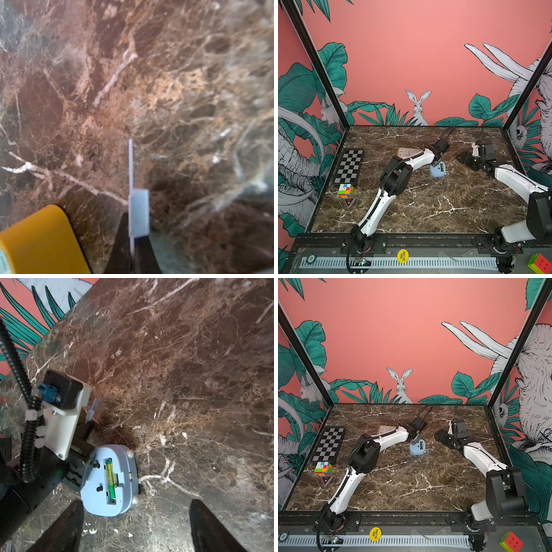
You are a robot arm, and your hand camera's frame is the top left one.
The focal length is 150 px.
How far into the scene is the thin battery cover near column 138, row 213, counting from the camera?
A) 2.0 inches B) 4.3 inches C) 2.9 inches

C

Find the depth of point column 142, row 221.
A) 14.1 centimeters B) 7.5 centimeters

B

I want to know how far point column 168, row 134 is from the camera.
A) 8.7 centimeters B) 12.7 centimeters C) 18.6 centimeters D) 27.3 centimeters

A

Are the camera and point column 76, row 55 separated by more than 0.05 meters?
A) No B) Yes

B

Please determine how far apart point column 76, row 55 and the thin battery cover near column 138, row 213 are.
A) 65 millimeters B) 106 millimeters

B

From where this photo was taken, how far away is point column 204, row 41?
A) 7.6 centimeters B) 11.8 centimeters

A

